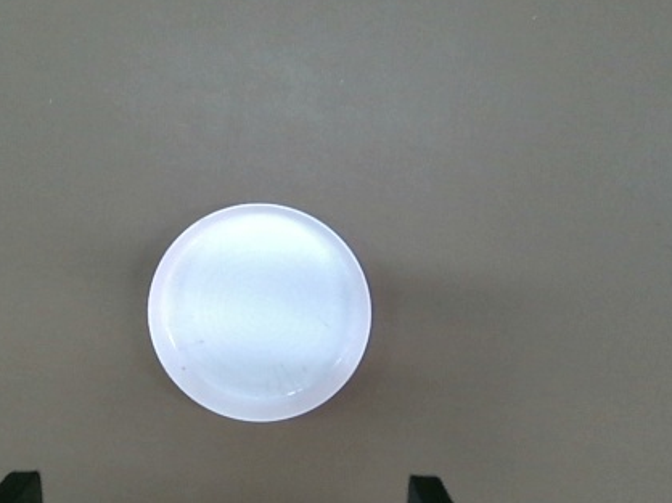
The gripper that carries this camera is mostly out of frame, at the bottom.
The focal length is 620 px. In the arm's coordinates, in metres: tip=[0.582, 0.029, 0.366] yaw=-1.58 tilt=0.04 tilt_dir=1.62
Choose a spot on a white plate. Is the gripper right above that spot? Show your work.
White plate: pixel (259, 306)
Going straight down, the gripper lands at: (274, 283)
Gap right in the picture ≈ -0.013 m
Gap up in the picture ≈ -0.020 m
Picture right, in the arm's axes = (cos(yaw), sin(yaw)) = (cos(-1.58), sin(-1.58)) = (-0.009, -1.000)
Picture up, in the arm's axes = (-sin(yaw), cos(yaw)) = (1.000, -0.009)
Move = gap right · picture right + gap up · picture up = -0.013 · (-0.009, -1.000) + (-0.020) · (1.000, -0.009) = (-0.020, 0.013) m
Goal = tip + move = (0.582, 0.029) + (-0.020, 0.013) = (0.562, 0.042) m
Distance to move = √((-0.020)² + 0.013²) = 0.024 m
Lined up (within 0.02 m)? 0.024 ≥ 0.02, so no
